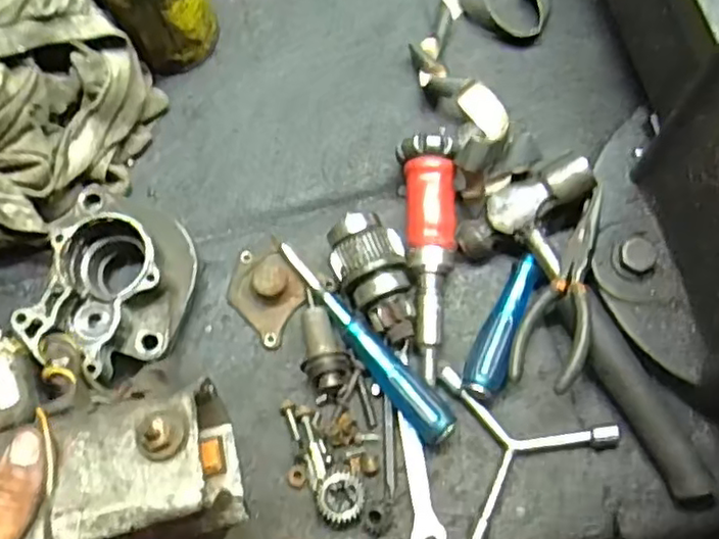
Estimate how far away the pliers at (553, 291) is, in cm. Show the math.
Edge pixels: (601, 201), (555, 385)
Physical size across the line of sight ≈ 13.3 cm
Size in pixels = sqrt((601 - 555)^2 + (385 - 201)^2) = 190 px
Focal length ≈ 670 px
Depth = focal length * physical size / size in pixels = 670 * 13.3 / 190 = 46.9 cm
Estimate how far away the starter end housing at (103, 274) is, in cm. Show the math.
Edge pixels: (168, 214), (90, 385)
Physical size across the line of sight ≈ 13.5 cm
Size in pixels = sqrt((168 - 90)^2 + (385 - 214)^2) = 188 px
Depth = focal length * physical size / size in pixels = 670 * 13.5 / 188 = 48.1 cm
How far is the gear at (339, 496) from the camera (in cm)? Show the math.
Edge pixels: (339, 470), (339, 528)
Physical size across the line of sight ≈ 3.9 cm
Size in pixels = 528 - 470 = 58 px
Depth = focal length * physical size / size in pixels = 670 * 3.9 / 58 = 45.1 cm
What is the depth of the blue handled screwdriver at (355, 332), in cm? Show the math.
Edge pixels: (282, 242), (443, 441)
Physical size across the line of sight ≈ 18.3 cm
Size in pixels = sqrt((443 - 282)^2 + (441 - 242)^2) = 256 px
Depth = focal length * physical size / size in pixels = 670 * 18.3 / 256 = 47.9 cm
